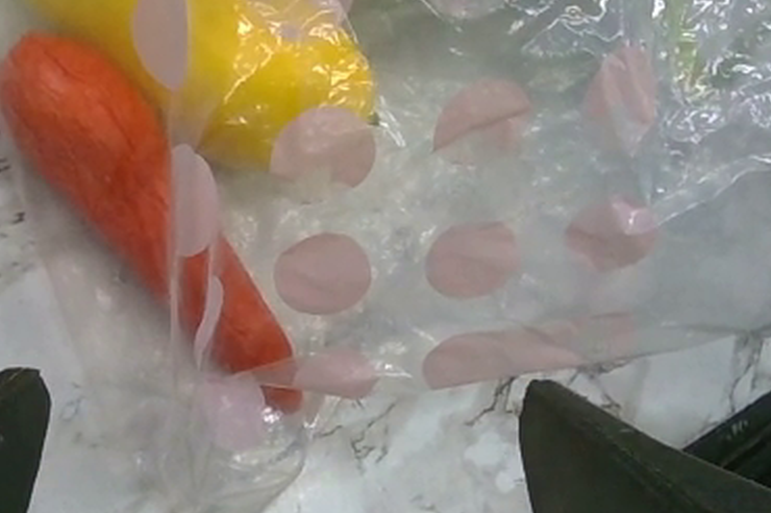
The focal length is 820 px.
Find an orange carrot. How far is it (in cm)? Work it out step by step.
Pixel: (80, 119)
Edge pixels: (14, 49), (293, 353)
Size in pixels = √((293 − 14)² + (353 − 49)²) = 413 px
True size ≈ 11.3 cm
Distance = focal length × true size / size in pixels = 820 × 11.3 / 413 = 22.4 cm
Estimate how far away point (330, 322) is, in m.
0.228
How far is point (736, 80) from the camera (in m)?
0.217
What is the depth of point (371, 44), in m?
0.184
